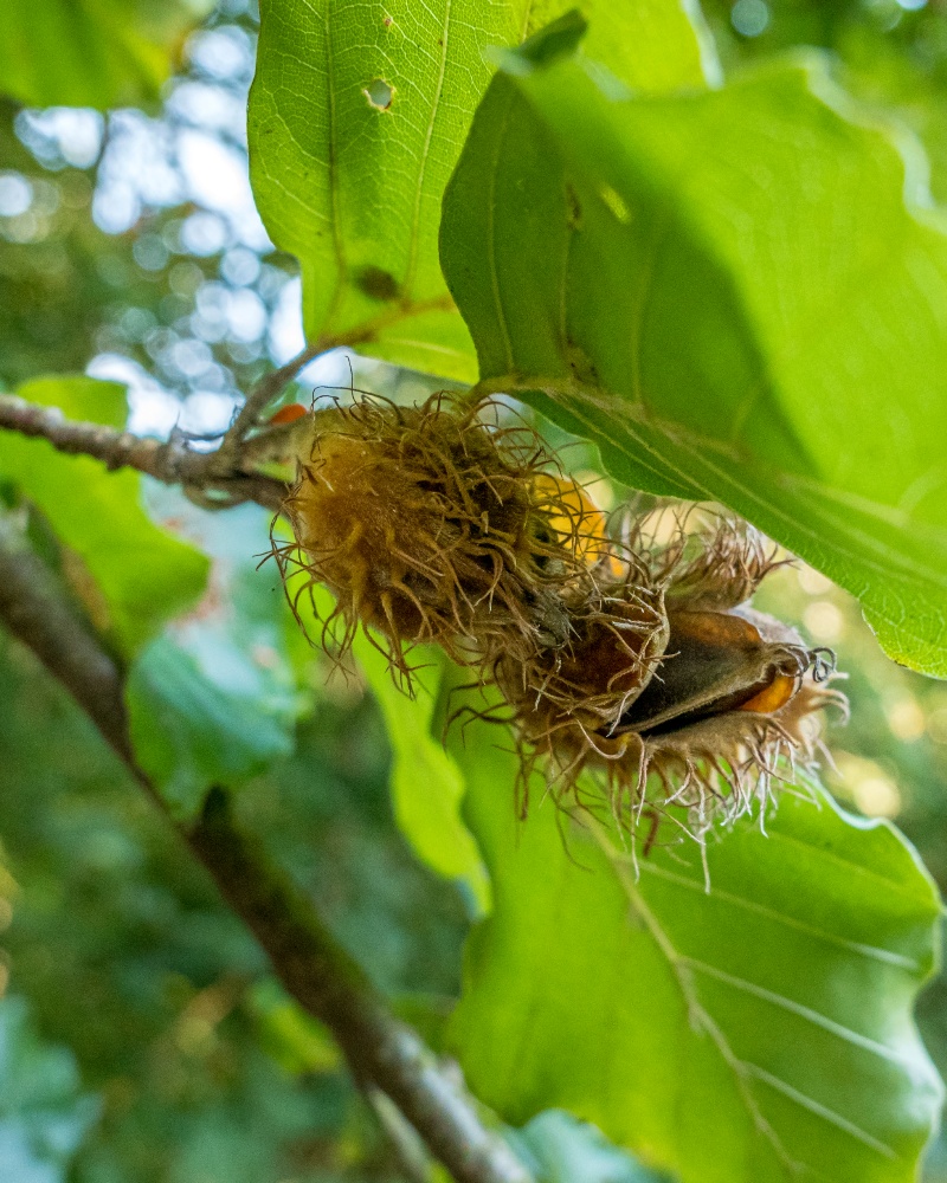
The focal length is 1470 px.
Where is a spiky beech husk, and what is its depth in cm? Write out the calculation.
Pixel: (681, 690)
Endpoints: (524, 808), (778, 562)
Apparent size = √((778 - 524)² + (808 - 562)²) = 354 px
Physical size ≈ 2.4 cm
Depth = focal length · physical size / apparent size = 1470 · 2.4 / 354 = 10.0 cm
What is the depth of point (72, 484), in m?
0.141
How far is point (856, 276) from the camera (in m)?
0.070
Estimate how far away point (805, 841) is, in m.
0.117
